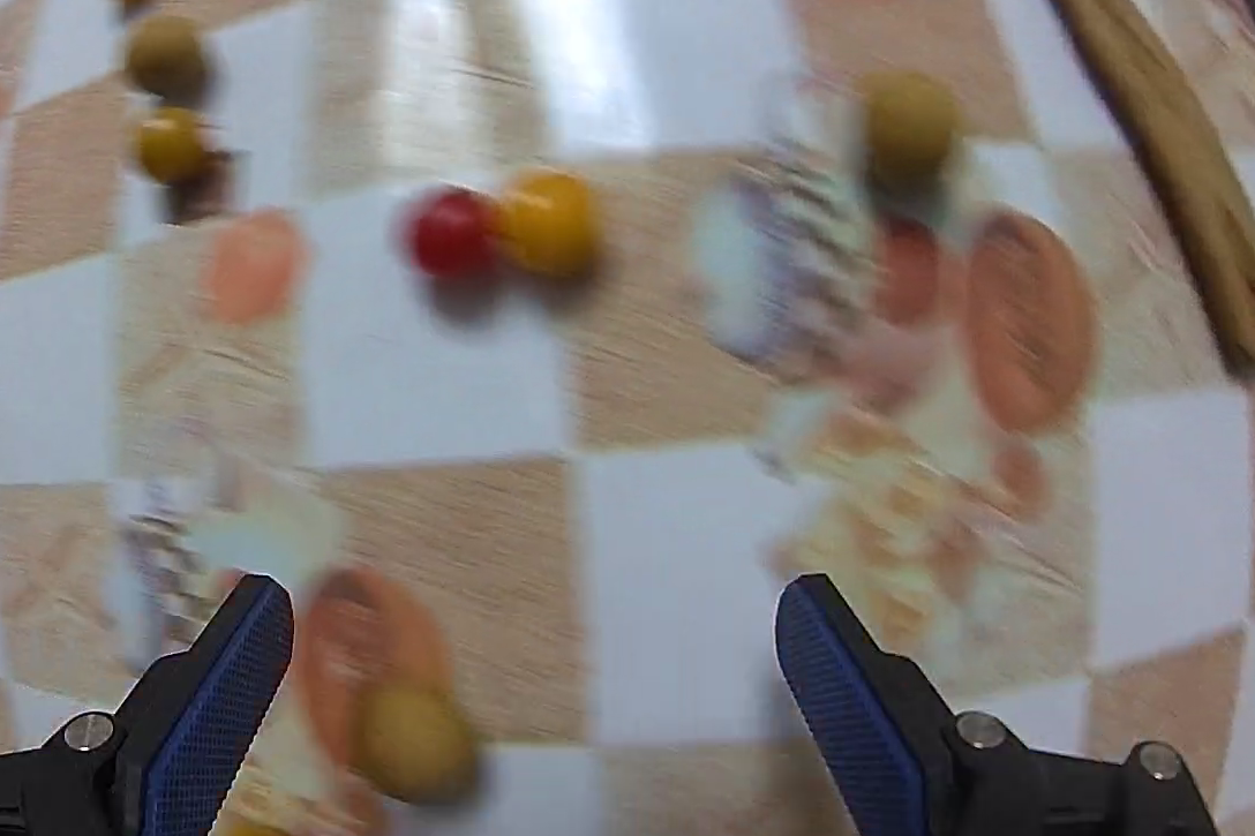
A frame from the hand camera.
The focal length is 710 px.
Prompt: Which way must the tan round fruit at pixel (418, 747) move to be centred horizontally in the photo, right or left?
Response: right

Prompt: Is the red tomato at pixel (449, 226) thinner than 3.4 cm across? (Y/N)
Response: Y

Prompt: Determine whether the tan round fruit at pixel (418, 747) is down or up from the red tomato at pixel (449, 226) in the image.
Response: down

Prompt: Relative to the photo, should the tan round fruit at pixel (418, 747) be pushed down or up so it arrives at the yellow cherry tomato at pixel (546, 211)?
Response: up

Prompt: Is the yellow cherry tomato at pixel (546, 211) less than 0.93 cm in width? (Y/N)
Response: N

